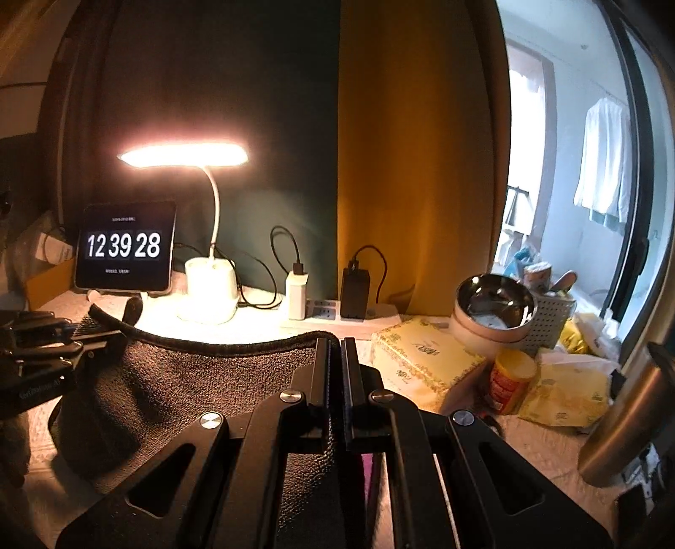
Could you tell me how far apart the spot at pixel (x=213, y=83) and the tissue box seen at (x=422, y=363) really are?
51.9 cm
the spot at pixel (x=213, y=83) further than 20 cm from cam
Yes or no?
Yes
Along the optical axis, what's the offset from the spot at pixel (x=504, y=357) to the spot at pixel (x=354, y=120)?
9.0 cm
For my depth test, please say which of the spot at pixel (x=473, y=129) and the spot at pixel (x=193, y=300) is the farther object.
The spot at pixel (x=193, y=300)
Distance from the spot at pixel (x=403, y=183) to the spot at pixel (x=354, y=120)?
12.0 cm
What is the Euclidean distance between the spot at pixel (x=420, y=136) and the spot at pixel (x=193, y=300)?
43.7 cm
distance camera the tissue box seen at (x=422, y=363)
25.6 cm
Looking at this photo, what's the depth of the spot at pixel (x=420, y=136)?
30.8 cm
